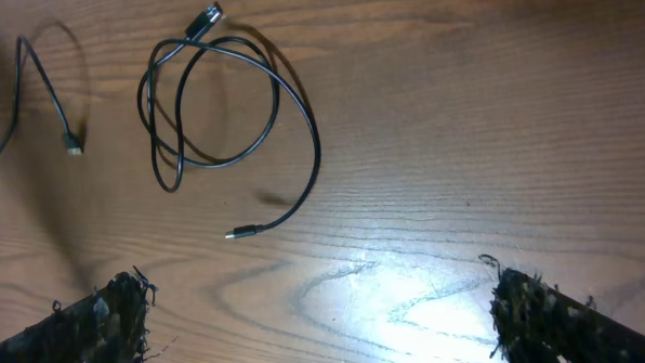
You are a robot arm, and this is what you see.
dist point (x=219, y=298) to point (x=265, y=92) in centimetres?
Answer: 21.6cm
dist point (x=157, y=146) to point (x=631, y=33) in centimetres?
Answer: 39.8cm
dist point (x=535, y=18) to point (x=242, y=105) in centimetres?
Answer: 23.7cm
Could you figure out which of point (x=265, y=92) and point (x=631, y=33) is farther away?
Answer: point (x=265, y=92)
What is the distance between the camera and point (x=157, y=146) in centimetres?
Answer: 36.4cm
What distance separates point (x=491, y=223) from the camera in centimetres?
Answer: 26.5cm
